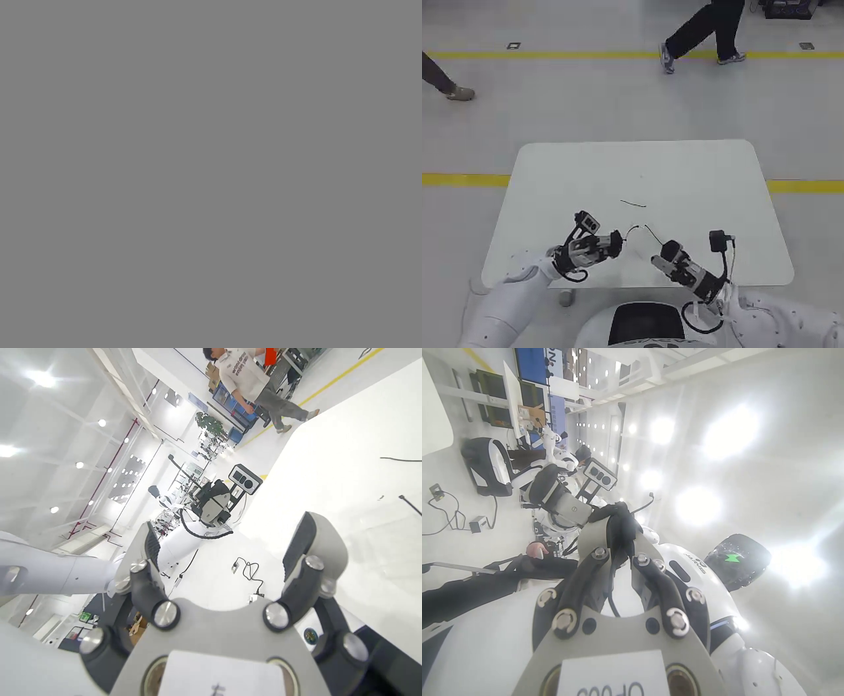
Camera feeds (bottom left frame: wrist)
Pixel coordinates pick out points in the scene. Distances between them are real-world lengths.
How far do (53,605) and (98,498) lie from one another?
12.484 ft

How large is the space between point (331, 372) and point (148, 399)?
19.763 feet

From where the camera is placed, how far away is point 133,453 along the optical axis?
5.922 meters

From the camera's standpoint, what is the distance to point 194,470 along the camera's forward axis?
6.188 m

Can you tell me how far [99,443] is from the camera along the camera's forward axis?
5197 mm

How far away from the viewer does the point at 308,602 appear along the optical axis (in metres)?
0.062

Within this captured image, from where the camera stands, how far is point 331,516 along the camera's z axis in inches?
13.29

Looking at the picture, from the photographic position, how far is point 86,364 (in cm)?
371.8

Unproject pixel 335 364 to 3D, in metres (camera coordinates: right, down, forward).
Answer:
(1.619, -2.123, 2.134)

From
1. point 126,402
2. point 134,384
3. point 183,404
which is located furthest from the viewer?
point 183,404

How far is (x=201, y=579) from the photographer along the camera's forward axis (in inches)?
97.45

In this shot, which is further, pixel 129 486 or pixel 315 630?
pixel 129 486

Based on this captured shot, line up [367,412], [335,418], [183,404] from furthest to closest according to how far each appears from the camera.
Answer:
[183,404] → [335,418] → [367,412]

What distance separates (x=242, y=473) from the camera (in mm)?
298

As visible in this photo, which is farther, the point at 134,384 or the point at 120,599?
the point at 134,384

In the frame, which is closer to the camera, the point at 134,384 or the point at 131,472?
the point at 134,384

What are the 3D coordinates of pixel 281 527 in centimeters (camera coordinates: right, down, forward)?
(18.0, 5.3, 45.7)

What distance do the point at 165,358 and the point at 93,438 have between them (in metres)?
3.421

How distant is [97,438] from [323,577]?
7079 mm

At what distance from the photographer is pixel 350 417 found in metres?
0.443

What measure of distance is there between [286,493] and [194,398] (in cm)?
512.0

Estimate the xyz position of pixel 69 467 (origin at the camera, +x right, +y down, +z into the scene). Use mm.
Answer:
(-4927, -1392, 4703)

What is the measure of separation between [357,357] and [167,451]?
5.768 metres
